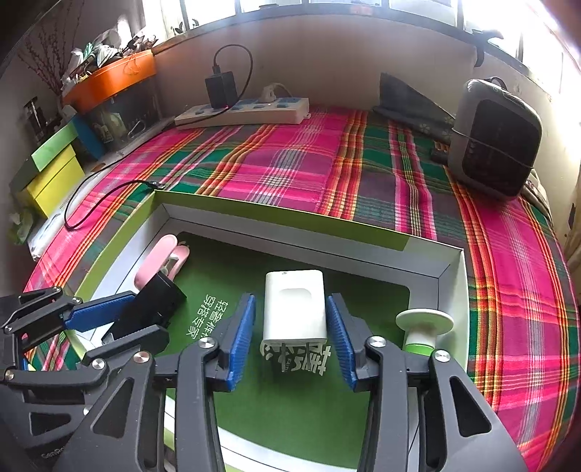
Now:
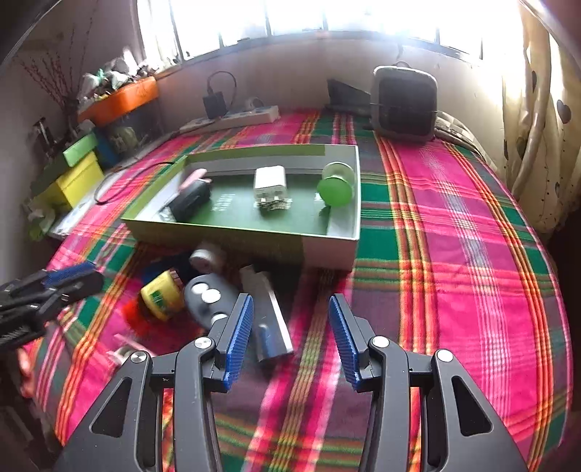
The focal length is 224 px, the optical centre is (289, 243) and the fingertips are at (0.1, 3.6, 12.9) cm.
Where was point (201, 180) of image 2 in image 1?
[164, 275]
